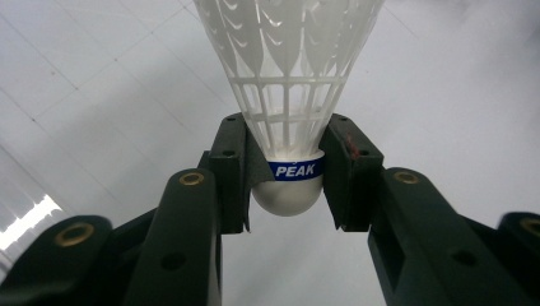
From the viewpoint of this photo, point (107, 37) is 7.0 in away.
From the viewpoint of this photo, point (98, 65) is 6.8 in away.
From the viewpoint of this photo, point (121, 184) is 6.4 in away.
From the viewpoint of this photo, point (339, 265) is 6.8 in away.
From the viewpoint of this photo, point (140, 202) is 6.3 in away.
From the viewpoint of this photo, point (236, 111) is 7.1 in away.
